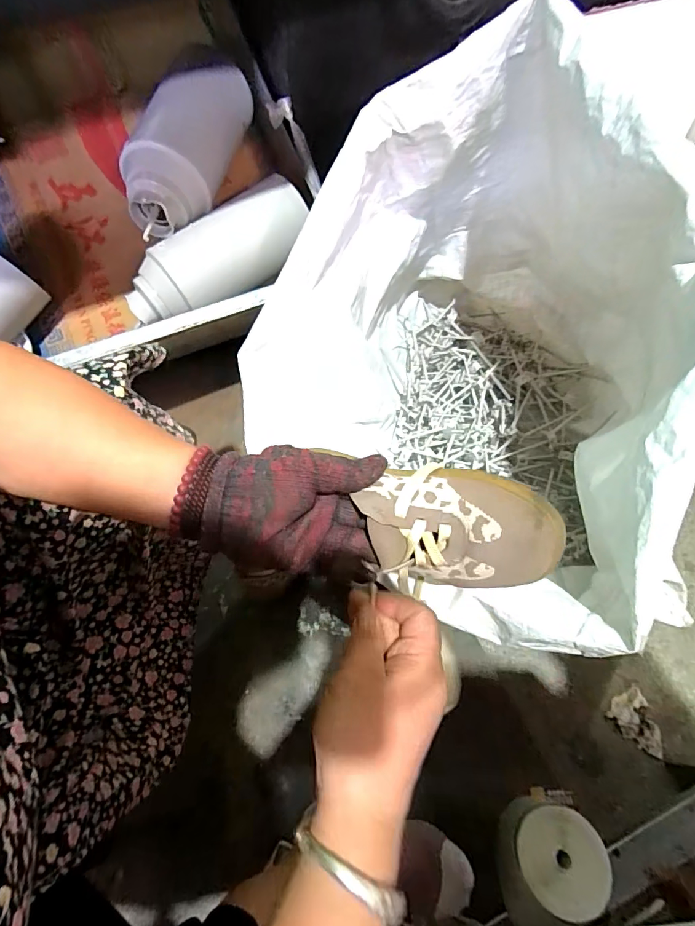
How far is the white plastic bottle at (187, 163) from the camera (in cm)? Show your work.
Opposite edges: (224, 64), (144, 241)
Physical size ≈ 34.6 cm
Size in pixels = √((224 - 144)² + (241 - 64)²) = 194 px
Focal length ≈ 430 px
Distance from the camera = focal length · physical size / size in pixels = 430 · 34.6 / 194 = 76.7 cm
